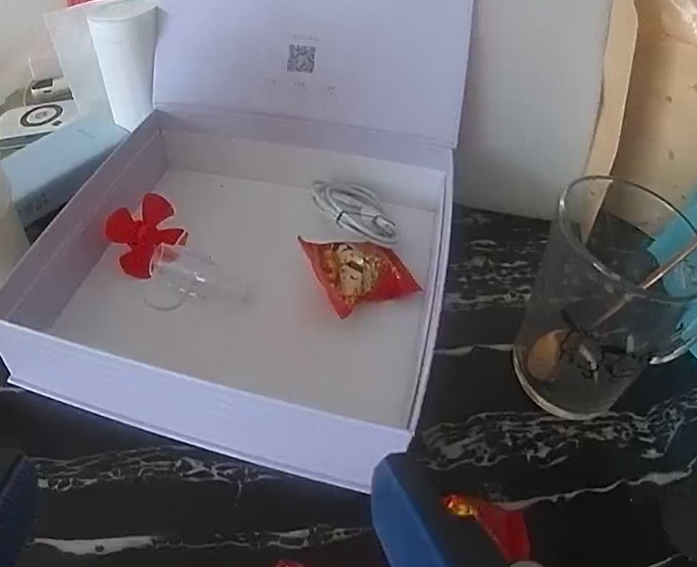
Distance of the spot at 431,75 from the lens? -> About 36.6cm from the camera.
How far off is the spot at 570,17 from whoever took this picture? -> It's roughly 34.9cm from the lens.
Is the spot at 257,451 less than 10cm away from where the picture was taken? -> No
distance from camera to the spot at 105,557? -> It's roughly 22.9cm from the lens.
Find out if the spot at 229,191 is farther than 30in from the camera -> No
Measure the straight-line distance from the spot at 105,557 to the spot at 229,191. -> Close to 27.6cm.
